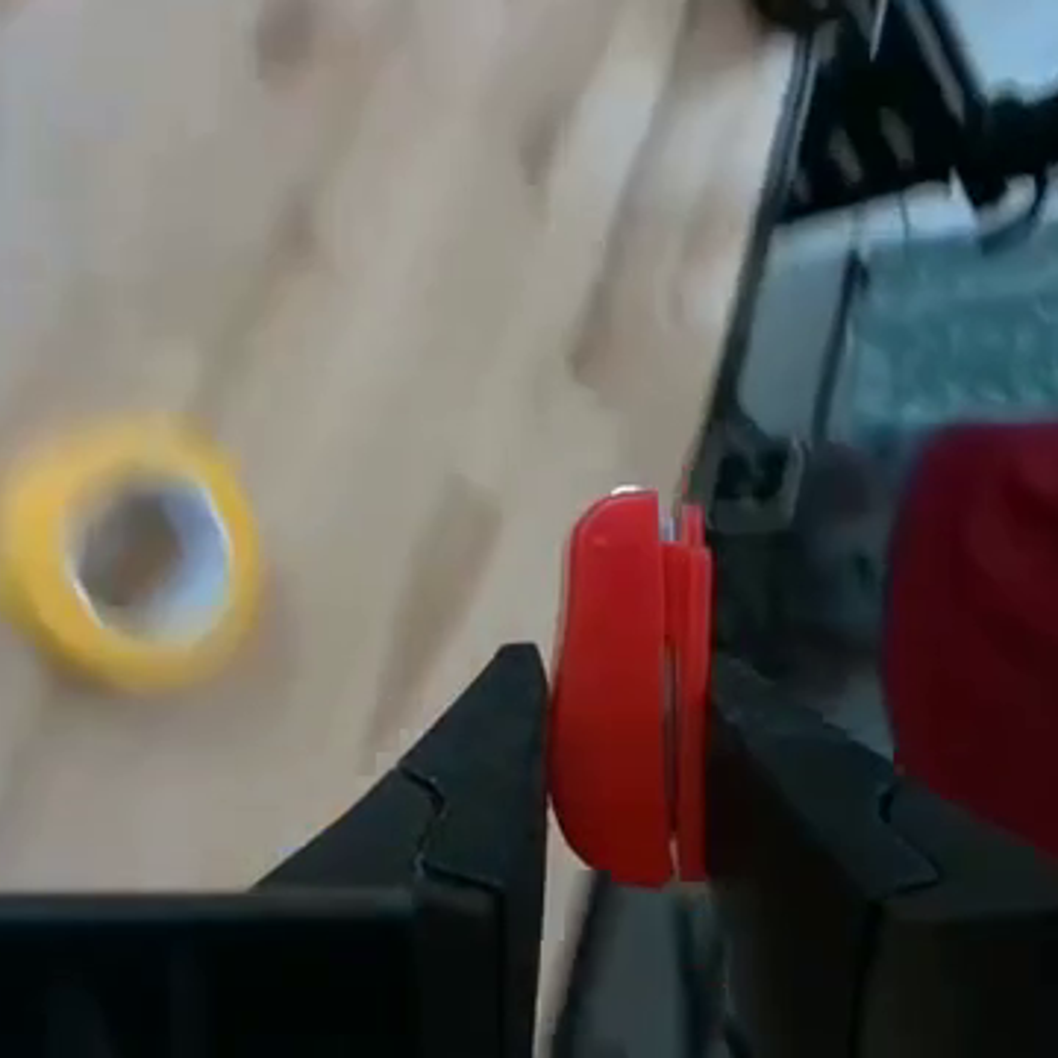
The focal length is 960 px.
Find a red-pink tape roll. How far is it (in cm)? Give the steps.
Position in the image: (627, 721)
Opposite edges: (627, 882), (636, 489)
Apparent size = √((636 - 627)² + (882 - 489)²) = 393 px
Physical size ≈ 3.9 cm
Distance = focal length · physical size / apparent size = 960 · 3.9 / 393 = 9.5 cm
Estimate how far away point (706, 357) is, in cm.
47.5
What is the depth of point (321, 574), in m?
0.30
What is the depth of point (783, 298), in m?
2.43
